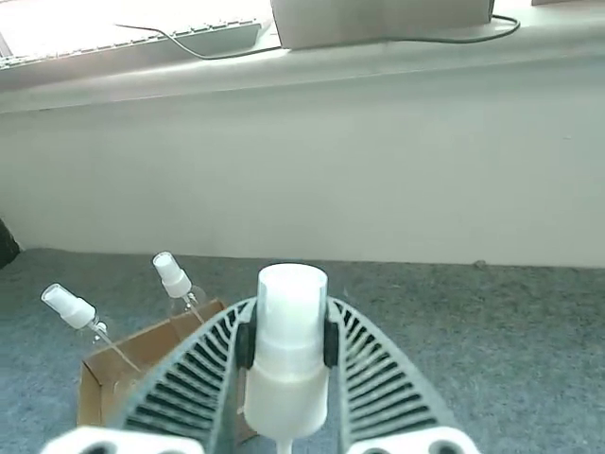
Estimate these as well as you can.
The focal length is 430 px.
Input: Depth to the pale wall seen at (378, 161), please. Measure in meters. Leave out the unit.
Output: 0.466
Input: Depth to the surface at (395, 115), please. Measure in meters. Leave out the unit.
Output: 0.431
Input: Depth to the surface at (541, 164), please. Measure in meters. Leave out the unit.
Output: 0.422
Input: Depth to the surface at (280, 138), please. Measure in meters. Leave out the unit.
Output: 0.482
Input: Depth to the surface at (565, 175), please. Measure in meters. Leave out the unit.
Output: 0.422
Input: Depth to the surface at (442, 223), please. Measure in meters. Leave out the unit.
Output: 0.491
